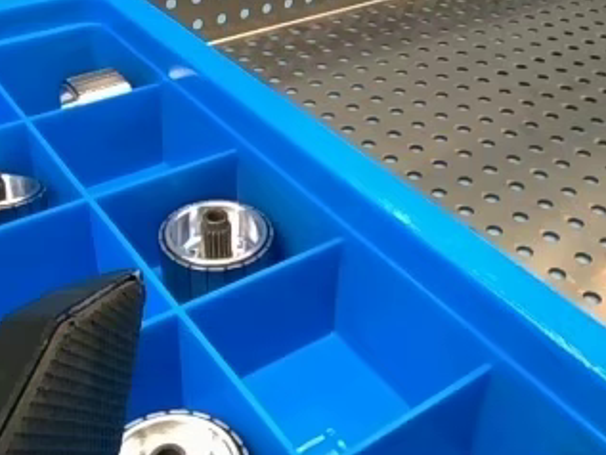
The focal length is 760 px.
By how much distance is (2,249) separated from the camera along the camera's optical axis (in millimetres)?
215

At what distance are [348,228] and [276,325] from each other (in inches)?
1.33

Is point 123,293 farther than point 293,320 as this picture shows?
No

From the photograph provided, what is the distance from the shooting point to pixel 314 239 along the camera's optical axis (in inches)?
8.88

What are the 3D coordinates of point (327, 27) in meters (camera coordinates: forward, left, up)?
(0.458, -0.016, 0.123)

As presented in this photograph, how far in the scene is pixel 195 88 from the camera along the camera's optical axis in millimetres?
266

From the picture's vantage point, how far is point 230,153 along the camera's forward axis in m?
0.248

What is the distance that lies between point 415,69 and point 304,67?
6.0 cm

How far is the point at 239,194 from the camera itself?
254 mm

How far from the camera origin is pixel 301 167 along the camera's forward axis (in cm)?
22.5

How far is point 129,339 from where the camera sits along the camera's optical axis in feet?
0.328

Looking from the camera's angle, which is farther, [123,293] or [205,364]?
[205,364]

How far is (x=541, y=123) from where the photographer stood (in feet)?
1.186

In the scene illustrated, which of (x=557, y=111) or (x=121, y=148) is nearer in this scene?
(x=121, y=148)

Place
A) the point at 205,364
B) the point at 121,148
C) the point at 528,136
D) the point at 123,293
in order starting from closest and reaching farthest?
1. the point at 123,293
2. the point at 205,364
3. the point at 121,148
4. the point at 528,136

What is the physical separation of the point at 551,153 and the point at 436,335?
17.8 cm

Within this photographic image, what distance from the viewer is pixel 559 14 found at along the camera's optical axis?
0.480 m

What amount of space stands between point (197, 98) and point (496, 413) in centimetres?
15.0

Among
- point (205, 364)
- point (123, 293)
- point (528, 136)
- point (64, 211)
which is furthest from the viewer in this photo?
point (528, 136)

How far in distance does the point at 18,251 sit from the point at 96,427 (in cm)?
14.6

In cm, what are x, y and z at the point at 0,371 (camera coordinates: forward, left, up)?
(7.4, 2.9, -1.4)

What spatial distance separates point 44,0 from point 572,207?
230 mm

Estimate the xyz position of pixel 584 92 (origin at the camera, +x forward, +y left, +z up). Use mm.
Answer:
(392, -149, 71)
